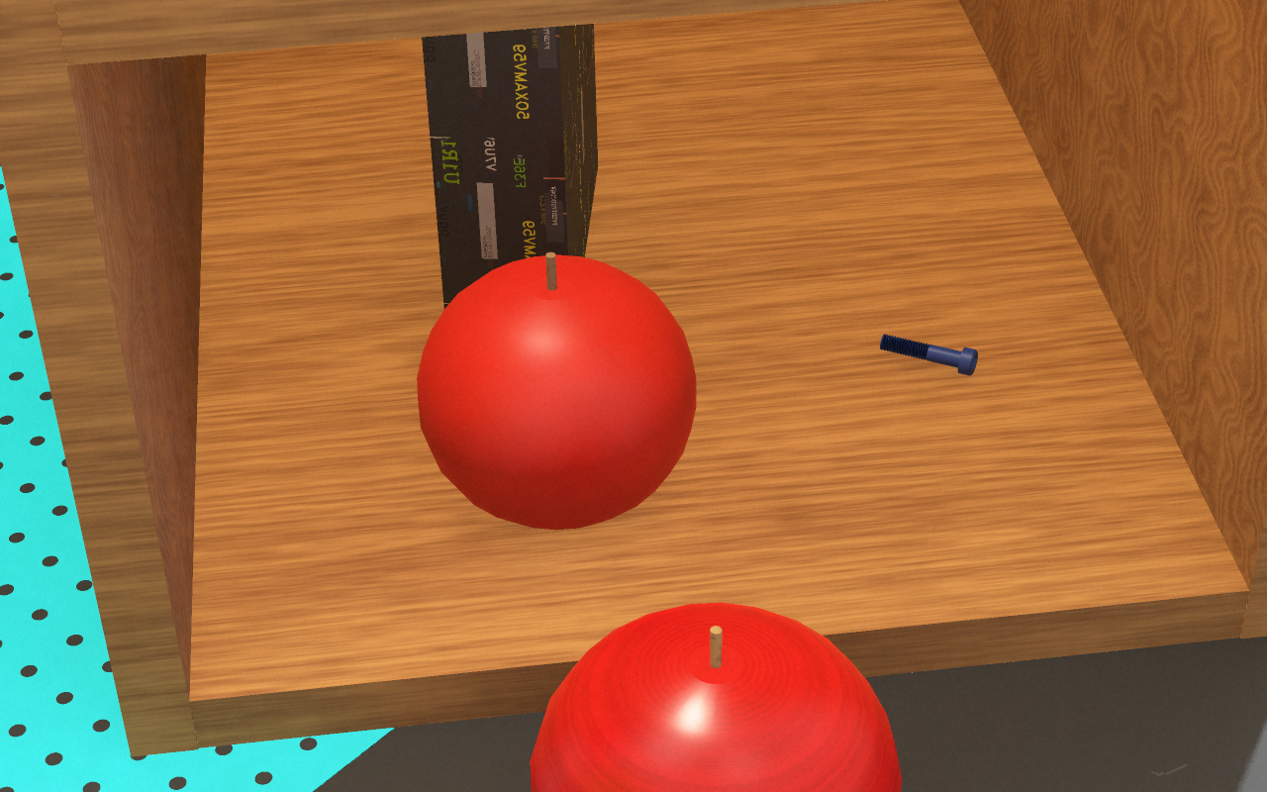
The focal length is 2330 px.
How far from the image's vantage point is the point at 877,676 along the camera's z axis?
1.970 feet

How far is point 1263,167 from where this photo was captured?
561mm

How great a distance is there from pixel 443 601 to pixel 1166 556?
18.9cm

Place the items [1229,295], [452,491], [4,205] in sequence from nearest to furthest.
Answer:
[1229,295], [452,491], [4,205]

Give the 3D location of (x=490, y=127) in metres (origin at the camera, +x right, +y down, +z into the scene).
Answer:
(-0.039, -0.074, 0.638)

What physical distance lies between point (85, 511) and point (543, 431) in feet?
0.374

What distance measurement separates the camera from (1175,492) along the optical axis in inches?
24.76

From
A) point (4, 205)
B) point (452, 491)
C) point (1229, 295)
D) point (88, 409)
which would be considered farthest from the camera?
point (4, 205)

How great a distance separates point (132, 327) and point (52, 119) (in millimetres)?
72

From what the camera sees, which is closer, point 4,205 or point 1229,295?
point 1229,295

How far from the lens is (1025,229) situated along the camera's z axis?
0.728 m

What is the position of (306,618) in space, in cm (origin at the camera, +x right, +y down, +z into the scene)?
(-8.4, 5.7, 59.6)

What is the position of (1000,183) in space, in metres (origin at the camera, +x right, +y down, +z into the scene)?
(0.118, -0.068, 0.748)

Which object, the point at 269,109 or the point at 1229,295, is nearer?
the point at 1229,295

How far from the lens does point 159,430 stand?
565 millimetres

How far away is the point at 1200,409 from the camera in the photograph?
62.3 cm

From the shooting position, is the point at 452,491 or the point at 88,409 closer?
the point at 88,409

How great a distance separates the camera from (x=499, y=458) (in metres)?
0.583

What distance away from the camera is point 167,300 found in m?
0.612

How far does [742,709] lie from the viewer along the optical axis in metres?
0.489

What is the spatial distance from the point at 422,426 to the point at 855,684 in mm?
153

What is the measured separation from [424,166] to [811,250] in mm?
134

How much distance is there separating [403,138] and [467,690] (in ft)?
0.826
